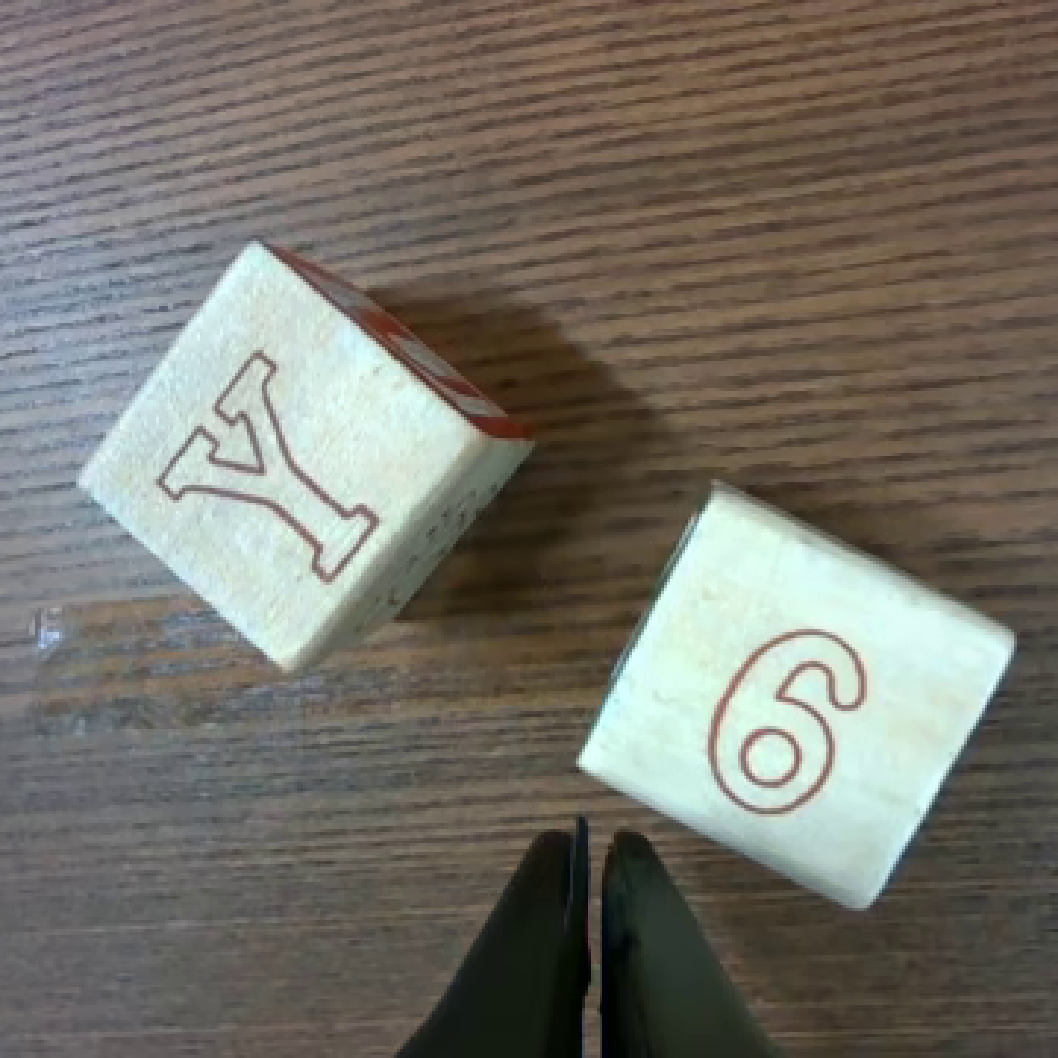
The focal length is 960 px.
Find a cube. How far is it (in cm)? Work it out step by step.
Location: (809, 674)
Edges: (644, 622), (944, 776)
Size in pixels = √((944 - 644)² + (776 - 622)²) = 337 px
True size ≈ 3.0 cm
Distance = focal length · true size / size in pixels = 960 · 3.0 / 337 = 8.5 cm
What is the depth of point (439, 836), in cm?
12.2
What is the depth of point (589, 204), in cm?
11.4
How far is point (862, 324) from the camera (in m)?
0.111
